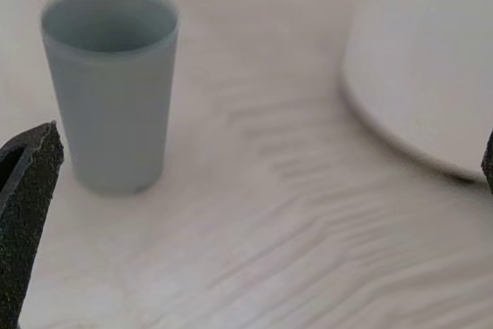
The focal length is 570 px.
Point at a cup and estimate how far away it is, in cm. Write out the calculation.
Location: (109, 85)
Edge pixels: (54, 89), (171, 89)
Apparent size = 171 - 54 = 117 px
Physical size ~ 6.5 cm
Depth = focal length * physical size / apparent size = 570 * 6.5 / 117 = 31.7 cm
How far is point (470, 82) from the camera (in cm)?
34.1
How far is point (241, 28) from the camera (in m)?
0.522
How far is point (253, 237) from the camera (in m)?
0.348
